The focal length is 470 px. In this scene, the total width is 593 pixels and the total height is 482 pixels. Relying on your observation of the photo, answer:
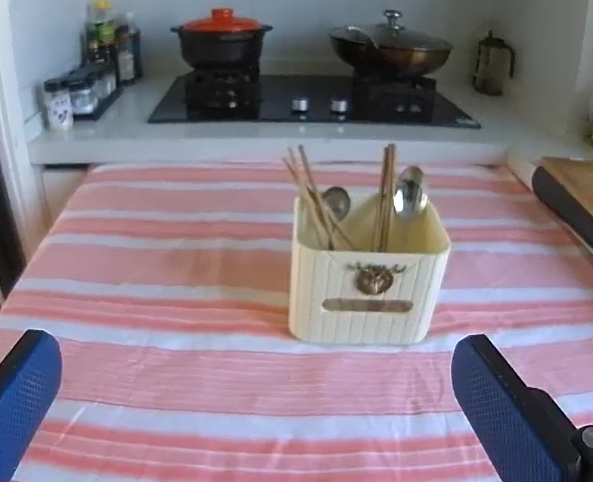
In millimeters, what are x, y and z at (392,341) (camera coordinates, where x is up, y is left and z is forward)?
(-113, -108, 507)

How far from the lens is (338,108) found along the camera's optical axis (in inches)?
39.30

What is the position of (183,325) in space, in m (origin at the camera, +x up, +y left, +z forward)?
(-0.098, 0.128, 0.519)

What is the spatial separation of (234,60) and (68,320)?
761mm

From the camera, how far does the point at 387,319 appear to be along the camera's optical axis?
19.35 inches

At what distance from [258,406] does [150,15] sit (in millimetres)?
1214

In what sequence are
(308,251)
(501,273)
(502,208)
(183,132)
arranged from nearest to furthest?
1. (308,251)
2. (501,273)
3. (502,208)
4. (183,132)

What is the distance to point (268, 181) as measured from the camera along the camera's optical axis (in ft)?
2.726

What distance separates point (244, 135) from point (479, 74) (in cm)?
85.0

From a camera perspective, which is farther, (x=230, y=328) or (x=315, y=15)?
(x=315, y=15)

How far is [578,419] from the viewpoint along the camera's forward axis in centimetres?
40.9

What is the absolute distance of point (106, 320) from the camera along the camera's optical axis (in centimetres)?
51.2

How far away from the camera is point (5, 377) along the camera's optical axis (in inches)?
3.26

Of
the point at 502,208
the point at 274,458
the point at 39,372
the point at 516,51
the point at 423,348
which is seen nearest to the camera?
the point at 39,372

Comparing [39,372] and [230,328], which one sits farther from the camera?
[230,328]

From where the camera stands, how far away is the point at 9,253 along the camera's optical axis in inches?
35.12

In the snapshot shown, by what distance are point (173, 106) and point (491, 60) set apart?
94.5cm

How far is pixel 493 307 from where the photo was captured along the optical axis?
0.566m

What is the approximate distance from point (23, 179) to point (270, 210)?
0.525 meters

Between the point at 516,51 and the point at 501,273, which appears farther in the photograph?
the point at 516,51

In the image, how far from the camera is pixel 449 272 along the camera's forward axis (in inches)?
24.72

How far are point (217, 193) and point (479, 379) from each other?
2.369 feet

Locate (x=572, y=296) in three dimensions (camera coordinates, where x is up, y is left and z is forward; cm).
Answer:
(-8.6, -39.5, 58.2)
